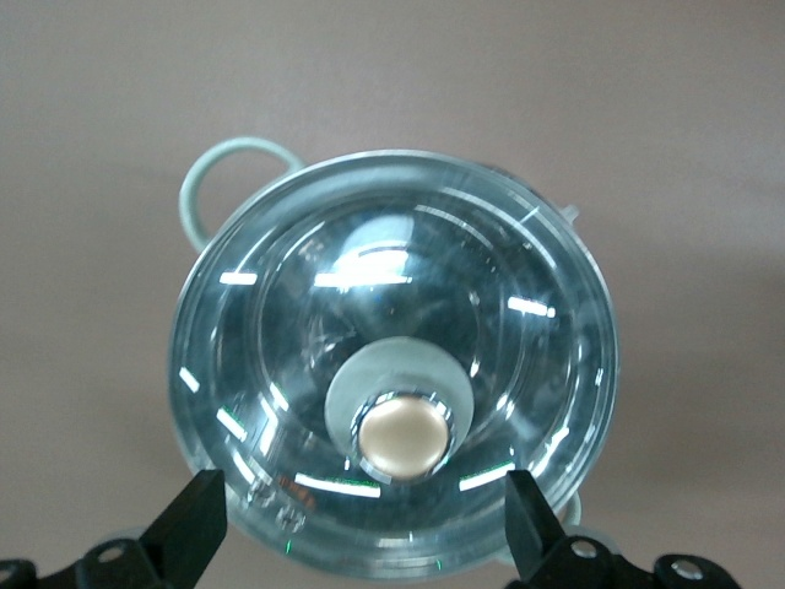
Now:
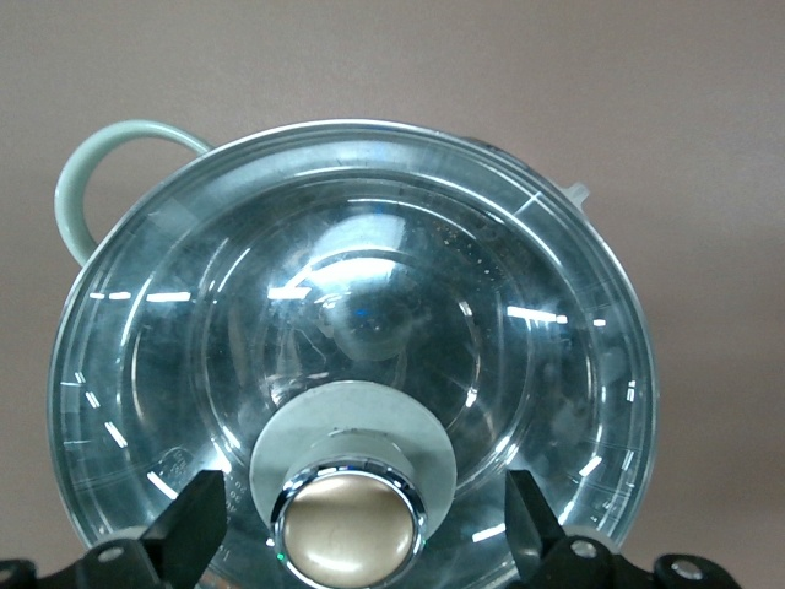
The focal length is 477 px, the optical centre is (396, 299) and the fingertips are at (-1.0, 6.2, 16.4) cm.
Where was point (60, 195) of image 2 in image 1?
[183, 195]
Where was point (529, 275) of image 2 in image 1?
[526, 273]
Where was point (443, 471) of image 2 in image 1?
[464, 410]
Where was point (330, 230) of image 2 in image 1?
[369, 228]
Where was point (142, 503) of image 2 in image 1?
[220, 429]
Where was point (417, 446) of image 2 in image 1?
[448, 388]
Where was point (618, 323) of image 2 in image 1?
[595, 317]
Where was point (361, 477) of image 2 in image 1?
[413, 401]
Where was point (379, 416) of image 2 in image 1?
[423, 363]
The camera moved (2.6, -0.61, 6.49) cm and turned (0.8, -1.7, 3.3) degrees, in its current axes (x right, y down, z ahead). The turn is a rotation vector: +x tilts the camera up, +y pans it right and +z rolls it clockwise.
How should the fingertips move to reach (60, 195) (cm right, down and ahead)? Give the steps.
Match in image 1: (183, 195)
Lens distortion: small
Without the rotation = (183, 195) rotated by (-0.8, 1.7, -3.3) degrees = (195, 215)
Shift in x = 195 - 60 = 135 px
Pixels from centre = 195 - 396 = -201 px
Depth = (focal length * move right - pixels from centre * move ahead) / shift = (477 * 2.6 - (-201) * 6.49) / 135 = (1240.2 - (-1304.49)) / 135 = 2544.69 / 135 = 18.8 cm
Right of the camera: about -13.4 cm
Down from the camera: about -4.2 cm
From the fingertips = (right, down, depth) - fingertips = (-13.4, -4.2, 18.8) - (-1.0, 6.2, 16.4) = (-12.4, -10.4, 2.4) cm
Is that point where the fingertips would close? no
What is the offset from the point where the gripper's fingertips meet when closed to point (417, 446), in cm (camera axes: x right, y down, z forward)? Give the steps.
Match in image 1: (448, 388)
Lens distortion: small
Without the rotation = (448, 388) rotated by (-0.8, 1.7, -3.3) degrees = (468, 392)
Shift in y = 392 - 446 = -54 px
Pixels from centre = 392 - 299 = 93 px
Depth = (focal length * move down - pixels from centre * move ahead) / shift = (477 * (-0.61) - 93 * 6.49) / (-54) = (-290.97 - 603.57) / (-54) = -894.54 / (-54) = 16.6 cm
Right of the camera = (x - centre x) * depth / focal length = (417 - 396) * 16.6 / 477 = 0.7 cm
Down from the camera = (y - centre y) * depth / focal length = (446 - 299) * 16.6 / 477 = 5.1 cm
From the fingertips = (right, down, depth) - fingertips = (0.7, 5.1, 16.6) - (-1.0, 6.2, 16.4) = (1.7, -1.1, 0.2) cm
Is that point where the fingertips would close? maybe
